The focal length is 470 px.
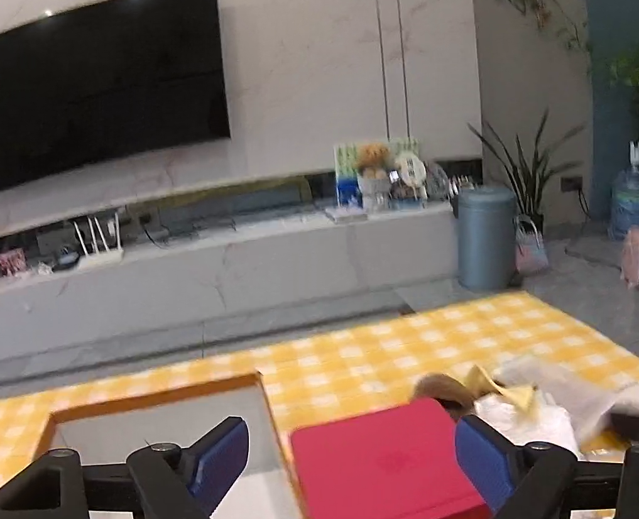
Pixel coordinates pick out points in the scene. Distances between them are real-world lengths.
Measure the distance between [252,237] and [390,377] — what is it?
1.245 meters

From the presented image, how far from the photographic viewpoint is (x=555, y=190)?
7.370 feet

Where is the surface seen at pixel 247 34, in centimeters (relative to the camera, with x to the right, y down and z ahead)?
(-29.9, -90.8, 173.2)

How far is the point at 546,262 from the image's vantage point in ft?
6.128

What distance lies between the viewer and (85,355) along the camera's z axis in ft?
5.186

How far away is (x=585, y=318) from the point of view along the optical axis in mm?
1430

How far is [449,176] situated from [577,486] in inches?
83.10

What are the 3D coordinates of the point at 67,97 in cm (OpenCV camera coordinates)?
(-97.2, -64.4, 155.7)

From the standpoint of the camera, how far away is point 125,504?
8.4cm

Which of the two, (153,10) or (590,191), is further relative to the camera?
(590,191)

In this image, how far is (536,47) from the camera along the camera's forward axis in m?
1.999

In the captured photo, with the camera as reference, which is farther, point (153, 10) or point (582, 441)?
point (153, 10)

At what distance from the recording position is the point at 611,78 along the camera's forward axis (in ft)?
6.846

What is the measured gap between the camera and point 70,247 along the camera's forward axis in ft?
5.811

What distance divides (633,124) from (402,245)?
169.8cm

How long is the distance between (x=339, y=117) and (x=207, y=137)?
549mm

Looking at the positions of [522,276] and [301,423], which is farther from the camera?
[522,276]

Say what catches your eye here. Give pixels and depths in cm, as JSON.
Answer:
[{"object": "lid", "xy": [381, 478], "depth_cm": 25.6}, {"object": "black wall television", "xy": [92, 88], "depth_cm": 157.2}, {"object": "long marble bench", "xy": [199, 277], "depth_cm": 171.3}, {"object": "yellow-and-white checked cloth", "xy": [387, 346], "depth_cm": 63.8}]
